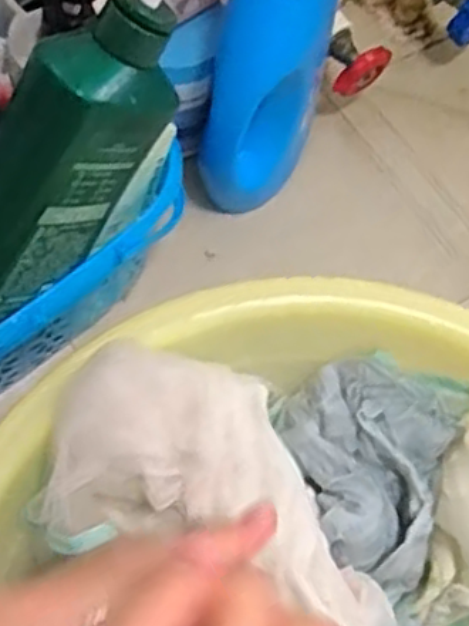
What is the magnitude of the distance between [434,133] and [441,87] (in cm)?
5.7

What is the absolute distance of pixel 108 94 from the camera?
0.425 meters

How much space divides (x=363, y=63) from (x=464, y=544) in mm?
383

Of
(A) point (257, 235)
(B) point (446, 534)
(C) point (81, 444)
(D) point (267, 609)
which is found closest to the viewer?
(D) point (267, 609)

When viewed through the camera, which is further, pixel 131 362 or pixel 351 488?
pixel 351 488

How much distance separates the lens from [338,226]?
70.9 centimetres

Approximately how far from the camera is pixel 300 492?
46.3cm

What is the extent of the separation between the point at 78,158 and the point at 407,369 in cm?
21.9

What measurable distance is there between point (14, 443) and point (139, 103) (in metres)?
0.178

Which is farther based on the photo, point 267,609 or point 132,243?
point 132,243

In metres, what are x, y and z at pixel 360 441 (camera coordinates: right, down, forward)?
(0.072, 0.074, 0.506)

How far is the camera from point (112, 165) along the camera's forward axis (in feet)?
1.480

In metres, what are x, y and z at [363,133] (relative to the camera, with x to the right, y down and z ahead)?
(0.108, -0.152, 0.754)

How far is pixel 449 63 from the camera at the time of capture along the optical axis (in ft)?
2.665

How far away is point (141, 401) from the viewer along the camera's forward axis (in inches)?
16.90

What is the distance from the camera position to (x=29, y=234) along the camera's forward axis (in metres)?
0.460

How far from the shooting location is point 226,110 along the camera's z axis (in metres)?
0.604

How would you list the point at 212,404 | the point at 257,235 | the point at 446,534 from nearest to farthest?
the point at 212,404 < the point at 446,534 < the point at 257,235

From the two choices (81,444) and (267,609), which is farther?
(81,444)

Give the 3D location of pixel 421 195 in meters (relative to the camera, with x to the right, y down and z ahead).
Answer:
(0.153, -0.096, 0.730)

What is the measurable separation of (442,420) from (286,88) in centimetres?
24.5

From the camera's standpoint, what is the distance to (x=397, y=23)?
2.695 ft

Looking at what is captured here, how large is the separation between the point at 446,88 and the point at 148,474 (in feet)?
1.717
